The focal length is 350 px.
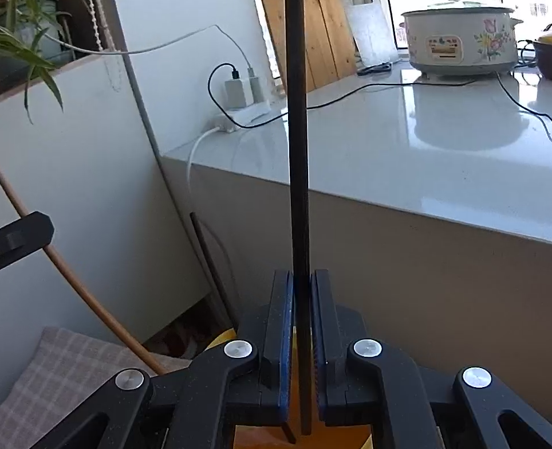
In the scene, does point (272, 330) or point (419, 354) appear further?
point (419, 354)

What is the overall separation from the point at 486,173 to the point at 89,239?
0.567 meters

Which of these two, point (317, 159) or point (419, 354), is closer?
point (419, 354)

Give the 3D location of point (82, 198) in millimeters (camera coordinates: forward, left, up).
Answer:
(507, 311, 35)

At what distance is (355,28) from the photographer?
81.2 cm

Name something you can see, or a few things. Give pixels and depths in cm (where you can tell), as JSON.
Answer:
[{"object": "white tabletop", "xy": [508, 152], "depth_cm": 30.7}, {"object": "checked cloth", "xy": [68, 370], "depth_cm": 42.9}, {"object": "cooker", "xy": [459, 37], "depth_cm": 52.4}, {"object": "black chopstick", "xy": [297, 152]}, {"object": "plant", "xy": [16, 31], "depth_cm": 26.5}, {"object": "brown chopstick", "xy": [65, 268]}]

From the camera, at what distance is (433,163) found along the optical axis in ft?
1.076

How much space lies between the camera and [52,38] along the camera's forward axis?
15.63 inches

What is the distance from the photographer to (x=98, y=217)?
0.534m

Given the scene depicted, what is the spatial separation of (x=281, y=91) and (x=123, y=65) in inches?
13.53

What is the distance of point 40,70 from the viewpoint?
0.261m

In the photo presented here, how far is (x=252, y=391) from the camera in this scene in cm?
7.3

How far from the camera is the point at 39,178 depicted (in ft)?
1.469

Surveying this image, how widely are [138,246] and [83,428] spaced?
58.3 cm

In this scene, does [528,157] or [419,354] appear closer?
[528,157]

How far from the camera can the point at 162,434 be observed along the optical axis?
69 millimetres

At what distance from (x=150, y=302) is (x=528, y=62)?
982 millimetres

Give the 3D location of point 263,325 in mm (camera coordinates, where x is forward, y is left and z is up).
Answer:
(93, 4, -27)
